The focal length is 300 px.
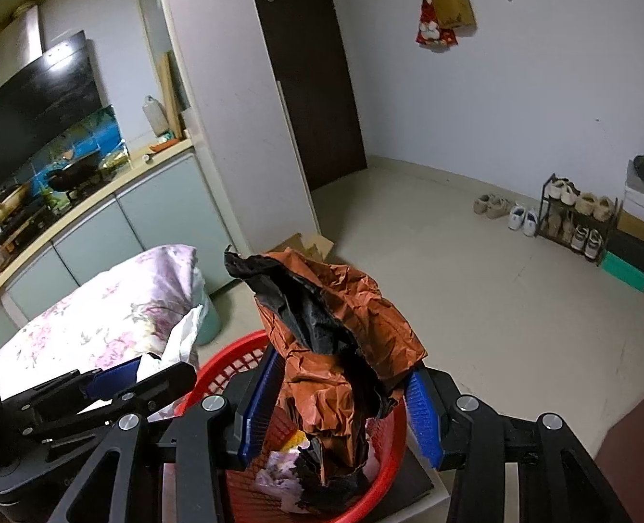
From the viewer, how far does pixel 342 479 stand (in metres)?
0.211

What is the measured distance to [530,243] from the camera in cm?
120.7

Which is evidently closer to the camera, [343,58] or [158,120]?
[158,120]

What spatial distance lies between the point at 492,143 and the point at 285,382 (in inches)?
71.85

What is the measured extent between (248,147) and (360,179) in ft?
4.546

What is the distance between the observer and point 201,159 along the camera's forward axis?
106.5cm

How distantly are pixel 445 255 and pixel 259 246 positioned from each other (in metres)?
0.836

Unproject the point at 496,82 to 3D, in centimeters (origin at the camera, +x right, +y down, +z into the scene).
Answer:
(91.4, -98.5, 117.8)

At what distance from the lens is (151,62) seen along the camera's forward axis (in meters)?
1.171

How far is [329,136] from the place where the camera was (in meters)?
2.129

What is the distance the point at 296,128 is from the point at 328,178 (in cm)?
49.2

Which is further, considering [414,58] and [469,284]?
[414,58]

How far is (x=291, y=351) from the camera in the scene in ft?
0.319

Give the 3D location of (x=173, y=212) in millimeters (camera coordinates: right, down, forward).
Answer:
(-637, -216, 1149)

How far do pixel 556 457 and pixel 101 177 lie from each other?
63.63 inches

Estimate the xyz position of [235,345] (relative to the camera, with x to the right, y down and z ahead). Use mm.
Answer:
(-88, 84, 281)

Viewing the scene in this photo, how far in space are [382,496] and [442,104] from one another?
1942 mm

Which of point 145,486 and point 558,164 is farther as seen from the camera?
point 558,164

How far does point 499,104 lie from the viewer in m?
1.239

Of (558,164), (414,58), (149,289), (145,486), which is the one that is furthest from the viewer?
(414,58)

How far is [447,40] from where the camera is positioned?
1191mm

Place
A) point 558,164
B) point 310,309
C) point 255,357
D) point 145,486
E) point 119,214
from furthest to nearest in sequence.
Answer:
point 558,164 > point 119,214 > point 255,357 > point 310,309 > point 145,486

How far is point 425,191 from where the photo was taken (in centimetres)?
184.0
